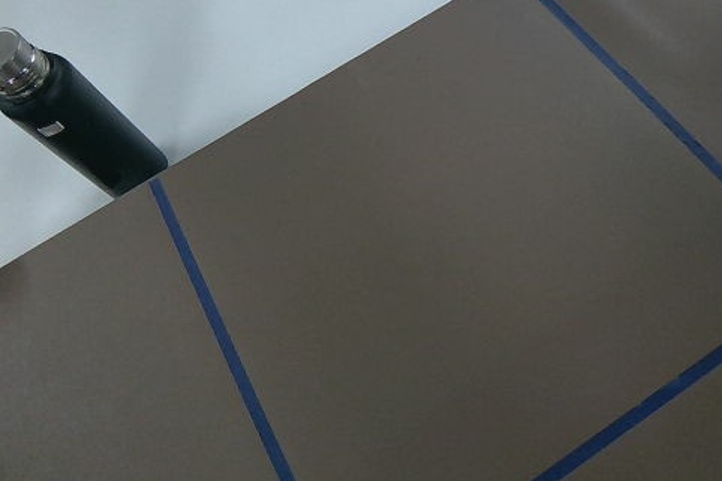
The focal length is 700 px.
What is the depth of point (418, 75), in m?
0.646
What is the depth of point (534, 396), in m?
0.498
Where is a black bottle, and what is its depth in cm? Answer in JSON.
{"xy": [39, 87], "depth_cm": 59.1}
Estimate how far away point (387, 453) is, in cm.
49.5
